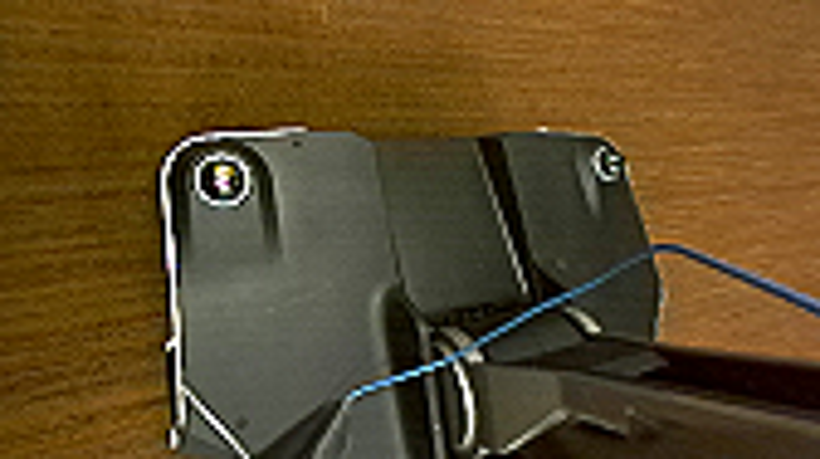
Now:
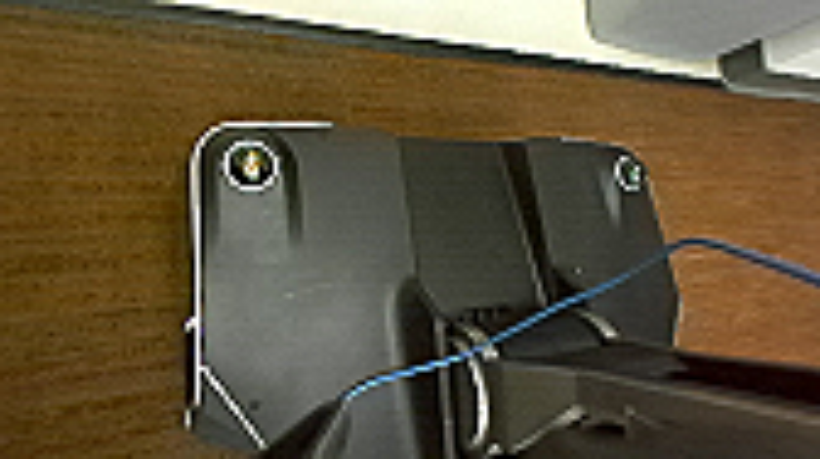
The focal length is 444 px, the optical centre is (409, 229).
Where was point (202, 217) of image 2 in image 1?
[176, 237]
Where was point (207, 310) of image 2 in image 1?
[186, 330]
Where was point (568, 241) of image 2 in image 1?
[549, 237]
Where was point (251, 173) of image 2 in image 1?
[222, 187]
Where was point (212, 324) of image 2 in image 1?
[192, 344]
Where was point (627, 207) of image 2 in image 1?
[606, 198]
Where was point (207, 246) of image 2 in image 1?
[182, 265]
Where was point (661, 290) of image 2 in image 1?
[643, 285]
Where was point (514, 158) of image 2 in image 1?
[491, 151]
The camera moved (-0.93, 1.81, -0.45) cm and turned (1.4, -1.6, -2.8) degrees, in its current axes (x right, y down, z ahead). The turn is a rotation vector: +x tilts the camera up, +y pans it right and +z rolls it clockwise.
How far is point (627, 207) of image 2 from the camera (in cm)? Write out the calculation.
In image 1: (606, 198)
Lens distortion: small
With the camera's turn undone = (606, 198) rotated by (-1.4, 1.6, 2.8) degrees = (622, 219)
Shift in y = 219 - 207 = 12 px
Pixels from centre = 219 - 229 = -10 px
Depth = (focal length · move down - pixels from centre · move ahead) / shift = (444 · 1.81 - (-10) · (-0.45)) / 12 = (803.64 - 4.5) / 12 = 799.14 / 12 = 66.6 cm
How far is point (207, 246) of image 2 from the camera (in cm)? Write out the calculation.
In image 1: (182, 265)
Lens distortion: small
With the camera's turn undone = (182, 265) rotated by (-1.4, 1.6, 2.8) degrees = (195, 265)
Shift in y = 265 - 246 = 19 px
Pixels from centre = 265 - 229 = 36 px
Depth = (focal length · move down - pixels from centre · move ahead) / shift = (444 · 1.81 - 36 · (-0.45)) / 19 = (803.64 - (-16.2)) / 19 = 819.84 / 19 = 43.1 cm
